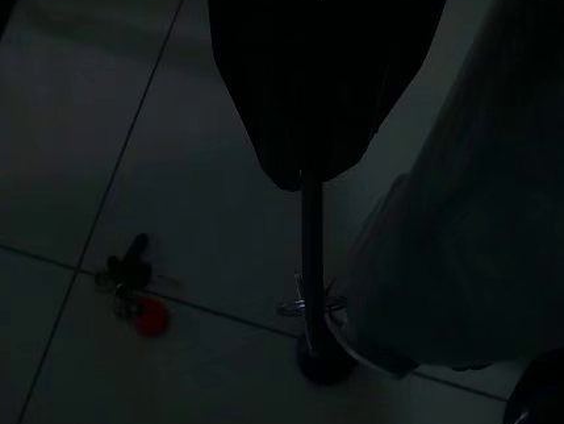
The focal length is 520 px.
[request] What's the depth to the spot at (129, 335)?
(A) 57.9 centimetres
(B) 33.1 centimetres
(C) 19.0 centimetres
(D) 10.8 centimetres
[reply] (A) 57.9 centimetres
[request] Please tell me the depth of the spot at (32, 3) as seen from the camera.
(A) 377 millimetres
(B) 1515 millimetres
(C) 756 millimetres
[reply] (C) 756 millimetres
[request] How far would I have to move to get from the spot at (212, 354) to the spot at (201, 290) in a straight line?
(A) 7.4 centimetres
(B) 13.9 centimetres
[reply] (A) 7.4 centimetres
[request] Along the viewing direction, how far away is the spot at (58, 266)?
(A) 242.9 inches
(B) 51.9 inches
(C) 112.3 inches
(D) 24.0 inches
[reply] (D) 24.0 inches
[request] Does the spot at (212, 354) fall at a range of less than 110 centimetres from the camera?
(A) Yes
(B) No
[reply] (A) Yes
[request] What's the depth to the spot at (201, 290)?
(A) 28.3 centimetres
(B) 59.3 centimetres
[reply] (B) 59.3 centimetres
